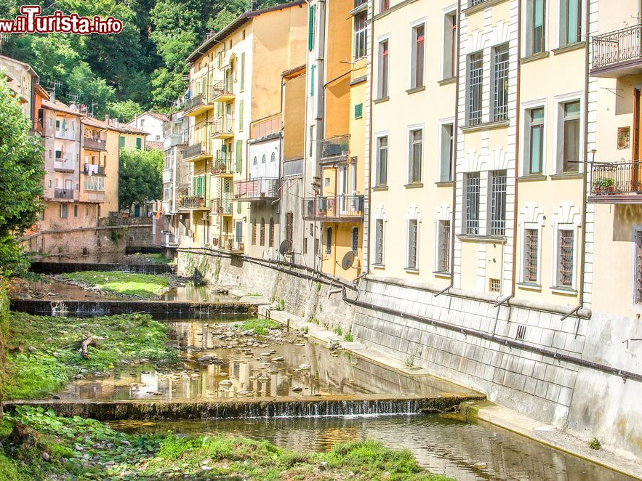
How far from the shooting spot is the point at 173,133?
80.0m

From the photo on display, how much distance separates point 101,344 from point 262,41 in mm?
28806

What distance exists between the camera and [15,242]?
40.3 meters

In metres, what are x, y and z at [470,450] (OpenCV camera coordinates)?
(3.36, 4.72, 18.55)

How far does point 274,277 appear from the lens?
4465cm

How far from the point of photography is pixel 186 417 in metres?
20.9

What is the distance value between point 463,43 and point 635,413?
12.7 metres

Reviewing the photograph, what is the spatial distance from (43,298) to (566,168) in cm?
2898

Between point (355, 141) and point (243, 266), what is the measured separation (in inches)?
743

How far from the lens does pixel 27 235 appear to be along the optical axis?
215ft

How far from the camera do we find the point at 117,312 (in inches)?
1582

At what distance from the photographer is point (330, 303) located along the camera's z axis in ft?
114

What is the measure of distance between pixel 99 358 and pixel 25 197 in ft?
30.7

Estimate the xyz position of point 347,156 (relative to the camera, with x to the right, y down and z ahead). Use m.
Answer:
(1.16, -3.63, 35.86)

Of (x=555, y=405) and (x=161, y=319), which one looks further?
(x=161, y=319)

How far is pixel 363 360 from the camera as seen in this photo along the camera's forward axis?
28.5 m

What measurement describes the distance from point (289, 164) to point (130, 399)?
24.3m

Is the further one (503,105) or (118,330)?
(118,330)

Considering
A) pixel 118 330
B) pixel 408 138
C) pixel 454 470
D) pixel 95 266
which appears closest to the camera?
pixel 454 470

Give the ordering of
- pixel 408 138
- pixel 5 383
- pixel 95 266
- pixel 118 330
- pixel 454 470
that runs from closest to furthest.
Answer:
pixel 454 470 < pixel 5 383 < pixel 408 138 < pixel 118 330 < pixel 95 266

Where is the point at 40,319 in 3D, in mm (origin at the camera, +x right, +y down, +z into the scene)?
(-11850, 3332, 35292)

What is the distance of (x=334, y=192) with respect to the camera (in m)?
37.8

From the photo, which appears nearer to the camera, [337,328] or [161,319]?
[337,328]
